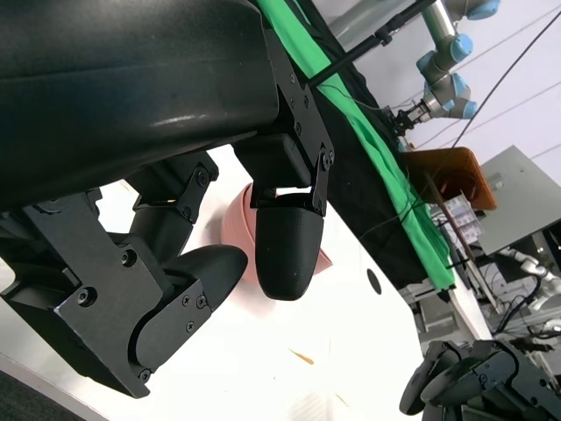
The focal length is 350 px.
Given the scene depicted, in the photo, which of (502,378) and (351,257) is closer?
(502,378)

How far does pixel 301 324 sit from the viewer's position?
41.4 cm

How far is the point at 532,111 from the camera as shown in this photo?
6.739ft

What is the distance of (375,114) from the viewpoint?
49.79 inches

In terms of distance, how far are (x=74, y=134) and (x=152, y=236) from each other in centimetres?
7.3

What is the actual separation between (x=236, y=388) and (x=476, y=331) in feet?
4.475

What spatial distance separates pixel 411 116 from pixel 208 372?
134.9cm

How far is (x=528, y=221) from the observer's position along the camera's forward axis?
1.391 metres

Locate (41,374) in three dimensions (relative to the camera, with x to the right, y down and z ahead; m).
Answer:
(-0.128, 0.087, 0.181)

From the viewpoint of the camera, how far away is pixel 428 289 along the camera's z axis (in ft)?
3.745

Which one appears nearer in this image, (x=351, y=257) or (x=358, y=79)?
(x=351, y=257)

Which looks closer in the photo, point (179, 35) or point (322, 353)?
point (179, 35)

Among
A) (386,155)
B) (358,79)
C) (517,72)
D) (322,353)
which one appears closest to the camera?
(322,353)

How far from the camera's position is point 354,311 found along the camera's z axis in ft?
1.849

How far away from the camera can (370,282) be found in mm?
698

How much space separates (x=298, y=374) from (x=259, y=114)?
33.9cm

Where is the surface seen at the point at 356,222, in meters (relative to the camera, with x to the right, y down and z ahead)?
(0.211, 0.035, 1.031)

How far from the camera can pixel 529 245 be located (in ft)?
9.043

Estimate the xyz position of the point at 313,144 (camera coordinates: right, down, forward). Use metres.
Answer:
(0.011, -0.025, 0.130)

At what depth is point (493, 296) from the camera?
3.070 metres

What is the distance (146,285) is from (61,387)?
15.1 centimetres

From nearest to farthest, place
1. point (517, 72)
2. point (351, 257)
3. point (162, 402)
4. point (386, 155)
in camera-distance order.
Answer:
point (162, 402) → point (351, 257) → point (386, 155) → point (517, 72)

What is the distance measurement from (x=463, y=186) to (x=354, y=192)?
443mm
